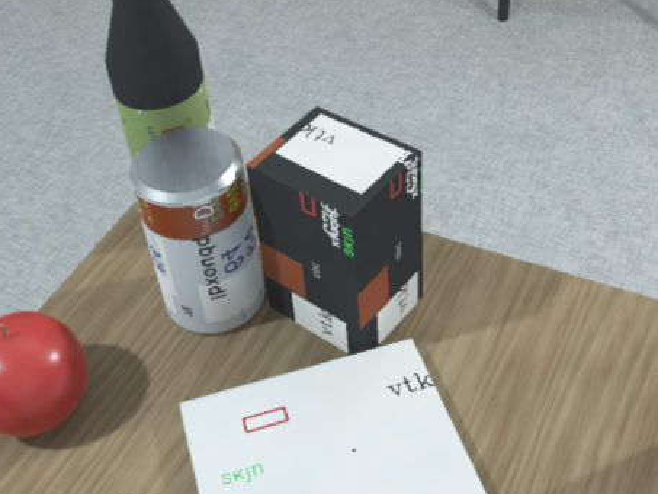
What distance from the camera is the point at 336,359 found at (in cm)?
56.4

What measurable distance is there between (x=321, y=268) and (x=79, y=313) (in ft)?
0.602

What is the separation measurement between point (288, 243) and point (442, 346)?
117 mm

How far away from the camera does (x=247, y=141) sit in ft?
6.794

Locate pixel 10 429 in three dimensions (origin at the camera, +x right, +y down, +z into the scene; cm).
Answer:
(-17.8, 10.2, 51.9)

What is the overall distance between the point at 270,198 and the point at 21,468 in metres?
0.212

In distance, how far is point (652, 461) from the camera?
518 millimetres

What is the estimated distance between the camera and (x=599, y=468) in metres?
0.517

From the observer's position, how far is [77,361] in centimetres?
53.4

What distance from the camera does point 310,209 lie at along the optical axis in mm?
506

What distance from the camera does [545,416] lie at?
1.775 feet

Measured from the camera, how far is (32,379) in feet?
1.672

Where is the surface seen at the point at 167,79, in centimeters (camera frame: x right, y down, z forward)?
(-9.9, -10.3, 56.2)

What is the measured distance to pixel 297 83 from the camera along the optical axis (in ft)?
7.249

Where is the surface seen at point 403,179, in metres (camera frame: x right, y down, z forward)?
(0.040, -0.037, 0.514)
